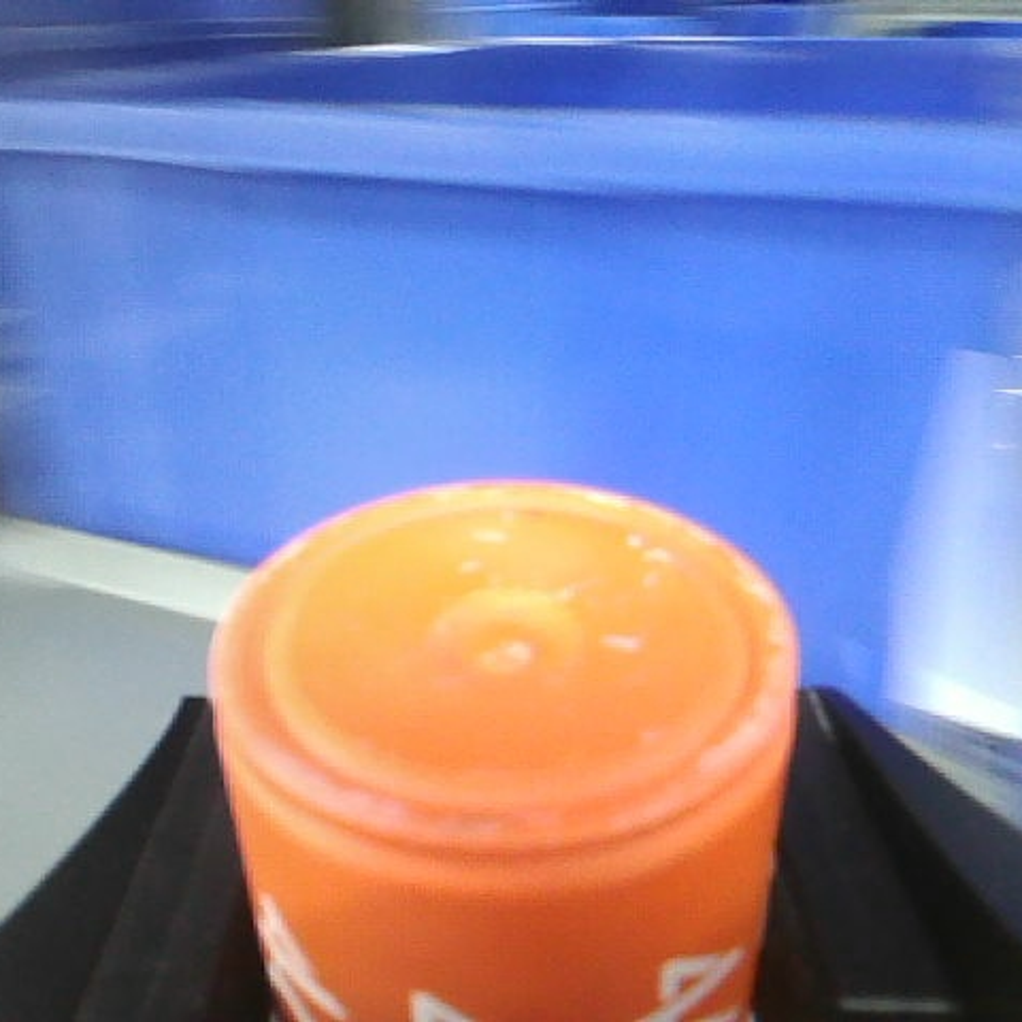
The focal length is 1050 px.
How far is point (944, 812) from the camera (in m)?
0.092
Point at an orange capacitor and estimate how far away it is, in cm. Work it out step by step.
Position in the image: (505, 637)
Opposite edges: (220, 751), (790, 751)
Apparent span = 790 - 220 = 570 px
Real span ~ 4.3 cm
Depth = focal length * real span / apparent span = 1050 * 4.3 / 570 = 7.9 cm
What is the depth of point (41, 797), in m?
0.286
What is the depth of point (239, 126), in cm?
28.8
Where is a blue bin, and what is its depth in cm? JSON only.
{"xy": [452, 299], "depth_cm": 29.4}
